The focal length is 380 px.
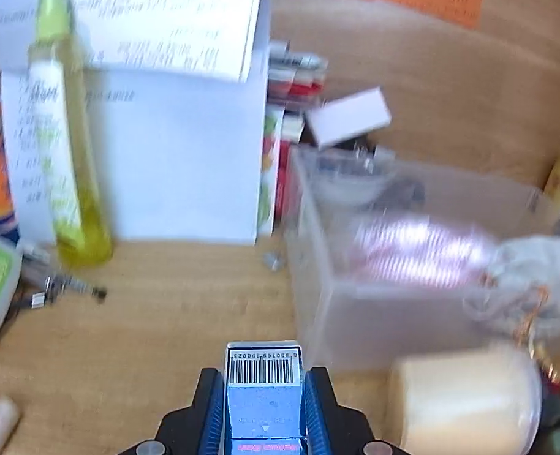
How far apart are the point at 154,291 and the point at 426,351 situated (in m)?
0.185

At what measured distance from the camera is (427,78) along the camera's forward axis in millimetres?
371

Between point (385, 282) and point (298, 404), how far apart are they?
7.6 centimetres

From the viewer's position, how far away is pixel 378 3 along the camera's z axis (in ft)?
1.071

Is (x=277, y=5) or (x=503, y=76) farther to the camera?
(x=503, y=76)

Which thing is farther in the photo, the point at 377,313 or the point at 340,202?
the point at 340,202

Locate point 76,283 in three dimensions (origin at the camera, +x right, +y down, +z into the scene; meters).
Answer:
(-0.146, 0.036, 0.240)

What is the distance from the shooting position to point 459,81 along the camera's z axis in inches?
14.65

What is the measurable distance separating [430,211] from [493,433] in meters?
0.232

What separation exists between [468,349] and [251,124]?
0.207 meters

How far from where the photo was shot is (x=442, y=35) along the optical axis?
34.4 centimetres

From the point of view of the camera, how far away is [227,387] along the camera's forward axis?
0.113 m

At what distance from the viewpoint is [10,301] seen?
0.686 ft

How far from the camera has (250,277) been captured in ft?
0.907

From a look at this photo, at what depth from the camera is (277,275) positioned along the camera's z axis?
281mm

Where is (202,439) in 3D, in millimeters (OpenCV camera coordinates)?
(-18, 49, 77)

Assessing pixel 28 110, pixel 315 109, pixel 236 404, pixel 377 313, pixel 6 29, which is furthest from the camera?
pixel 315 109

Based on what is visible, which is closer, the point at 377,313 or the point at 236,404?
the point at 236,404

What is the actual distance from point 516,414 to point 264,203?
0.786ft

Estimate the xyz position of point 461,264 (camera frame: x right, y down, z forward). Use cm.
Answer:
(8.3, 1.5, 15.9)

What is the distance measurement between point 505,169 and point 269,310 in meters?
0.381

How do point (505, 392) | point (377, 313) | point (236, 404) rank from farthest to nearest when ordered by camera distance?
point (377, 313) → point (505, 392) → point (236, 404)

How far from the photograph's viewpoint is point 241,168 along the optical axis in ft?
0.913
